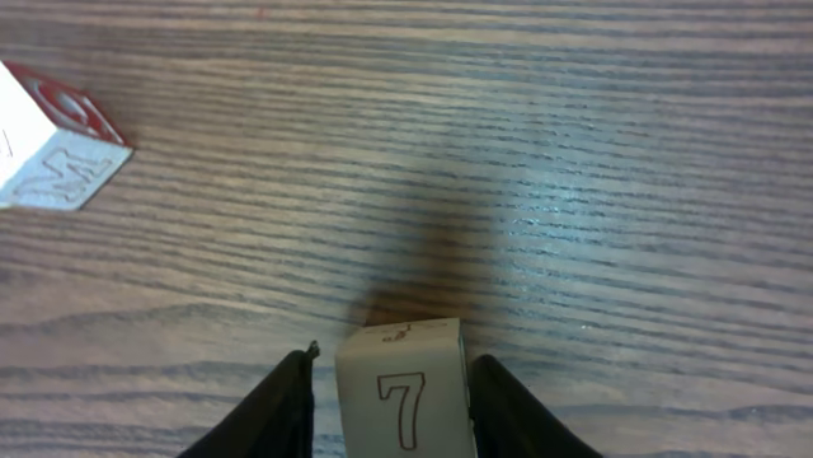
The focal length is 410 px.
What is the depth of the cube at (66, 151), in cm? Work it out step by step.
Actual size ≈ 4.0 cm
Endpoints: (66, 85), (66, 209)
Size in pixels = 209 − 85 = 124 px
Depth = focal length × actual size ÷ size in pixels = 410 × 4.0 ÷ 124 = 13.2 cm
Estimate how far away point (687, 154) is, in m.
0.117
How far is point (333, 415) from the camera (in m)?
0.126
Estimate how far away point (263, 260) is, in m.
0.133
